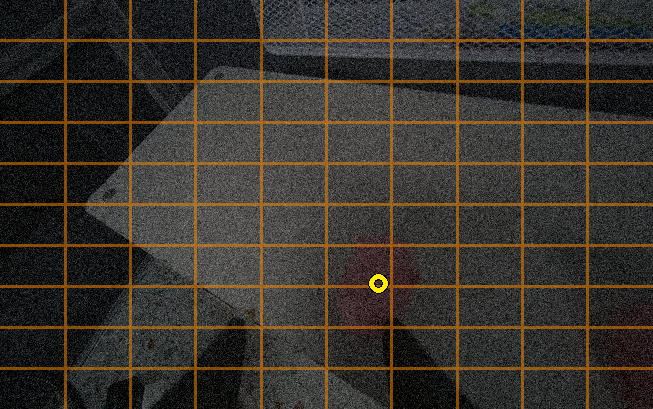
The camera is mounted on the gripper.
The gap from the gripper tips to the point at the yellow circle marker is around 3 cm.
